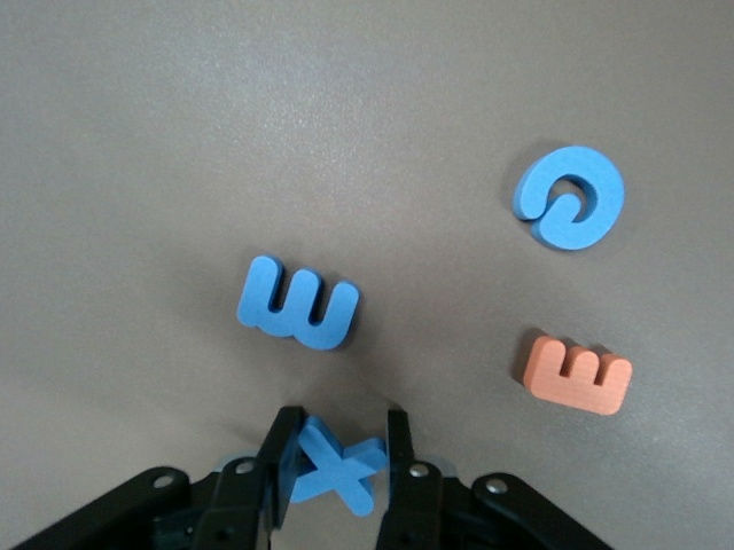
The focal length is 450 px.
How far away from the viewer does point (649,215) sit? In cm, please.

14.8 centimeters

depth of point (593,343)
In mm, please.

153 millimeters

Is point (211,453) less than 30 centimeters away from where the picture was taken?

Yes

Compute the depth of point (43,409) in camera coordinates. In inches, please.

6.2 inches

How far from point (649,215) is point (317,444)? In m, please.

0.136 meters

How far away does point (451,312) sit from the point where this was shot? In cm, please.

15.3 centimeters

